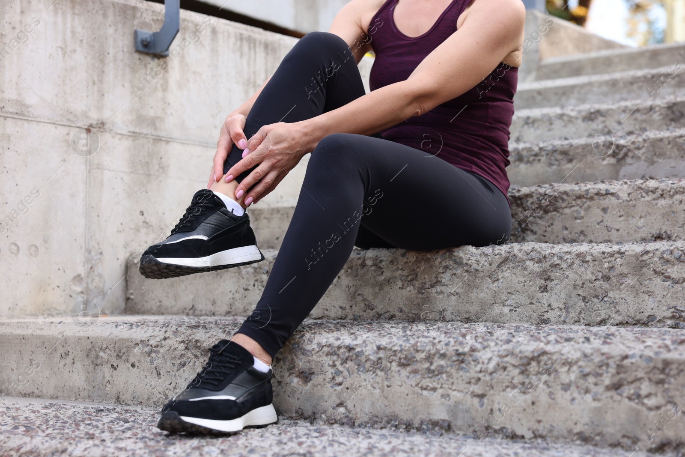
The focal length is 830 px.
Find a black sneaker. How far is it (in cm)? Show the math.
Position in the image: (202, 241)
Edge pixels: (140, 264), (248, 223)
Apparent size = √((248 - 140)² + (264 - 223)²) = 116 px
Real size ≈ 22.6 cm
Distance = focal length · real size / apparent size = 830 · 22.6 / 116 = 161.7 cm
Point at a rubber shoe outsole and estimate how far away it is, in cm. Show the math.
Position in the image: (180, 270)
Edge pixels: (140, 268), (263, 259)
Apparent size = √((263 - 140)² + (268 - 259)²) = 123 px
Real size ≈ 23.4 cm
Distance = focal length · real size / apparent size = 830 · 23.4 / 123 = 157.9 cm
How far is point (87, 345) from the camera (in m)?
1.822
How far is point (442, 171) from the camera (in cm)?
164.2
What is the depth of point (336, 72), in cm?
181.1
